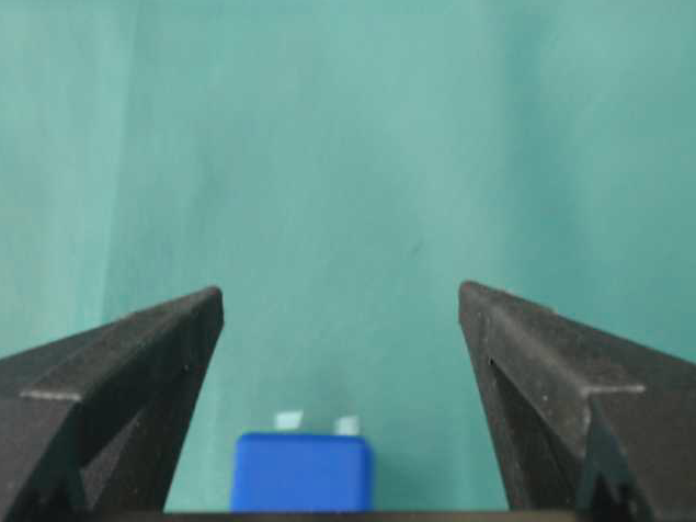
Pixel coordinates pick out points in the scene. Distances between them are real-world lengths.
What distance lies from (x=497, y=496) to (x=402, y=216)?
0.103 metres

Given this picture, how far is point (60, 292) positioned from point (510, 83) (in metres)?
0.186

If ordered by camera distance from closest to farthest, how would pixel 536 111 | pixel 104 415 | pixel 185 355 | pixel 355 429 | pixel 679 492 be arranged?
1. pixel 679 492
2. pixel 104 415
3. pixel 185 355
4. pixel 355 429
5. pixel 536 111

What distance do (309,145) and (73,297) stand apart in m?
0.104

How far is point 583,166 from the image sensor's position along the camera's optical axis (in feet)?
0.873

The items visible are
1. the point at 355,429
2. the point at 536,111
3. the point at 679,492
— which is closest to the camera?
the point at 679,492

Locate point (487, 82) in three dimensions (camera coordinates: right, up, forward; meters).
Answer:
(0.054, 0.069, 0.276)

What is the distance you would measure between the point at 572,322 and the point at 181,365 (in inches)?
2.93

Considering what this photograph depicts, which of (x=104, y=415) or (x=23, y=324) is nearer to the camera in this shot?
(x=104, y=415)

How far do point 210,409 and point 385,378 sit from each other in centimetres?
6.1

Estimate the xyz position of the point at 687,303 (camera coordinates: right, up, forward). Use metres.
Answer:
(0.119, -0.015, 0.252)

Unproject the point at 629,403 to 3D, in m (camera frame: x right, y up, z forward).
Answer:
(0.034, -0.017, 0.085)

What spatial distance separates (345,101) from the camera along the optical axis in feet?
0.908

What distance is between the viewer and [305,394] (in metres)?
0.247

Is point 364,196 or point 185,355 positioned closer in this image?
point 185,355

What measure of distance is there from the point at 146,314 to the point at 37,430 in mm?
43

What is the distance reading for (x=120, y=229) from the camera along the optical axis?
0.873 ft

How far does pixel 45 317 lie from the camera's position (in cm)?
25.8

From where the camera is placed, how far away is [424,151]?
0.886 feet

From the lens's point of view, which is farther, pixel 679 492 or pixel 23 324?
pixel 23 324

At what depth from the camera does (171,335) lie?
130 mm

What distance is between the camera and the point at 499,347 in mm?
130

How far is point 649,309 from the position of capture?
0.252 metres
